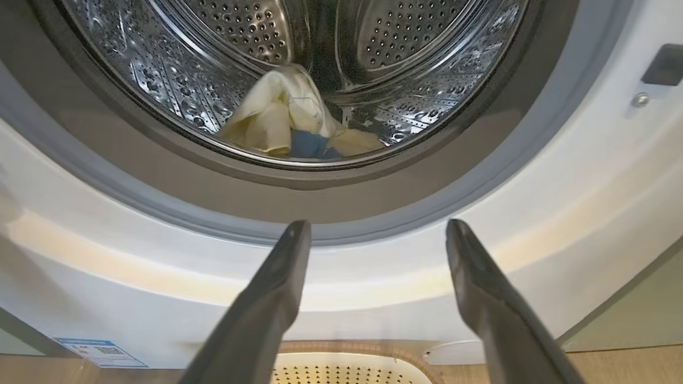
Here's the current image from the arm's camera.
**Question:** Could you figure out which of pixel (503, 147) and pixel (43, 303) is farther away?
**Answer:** pixel (43, 303)

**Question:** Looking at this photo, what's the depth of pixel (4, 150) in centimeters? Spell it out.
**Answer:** twenty-three centimetres

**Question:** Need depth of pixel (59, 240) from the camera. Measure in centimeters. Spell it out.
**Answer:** twenty-eight centimetres

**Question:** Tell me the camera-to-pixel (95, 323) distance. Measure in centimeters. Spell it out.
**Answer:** thirty-eight centimetres

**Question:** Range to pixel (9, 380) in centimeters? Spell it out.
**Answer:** fifty-one centimetres

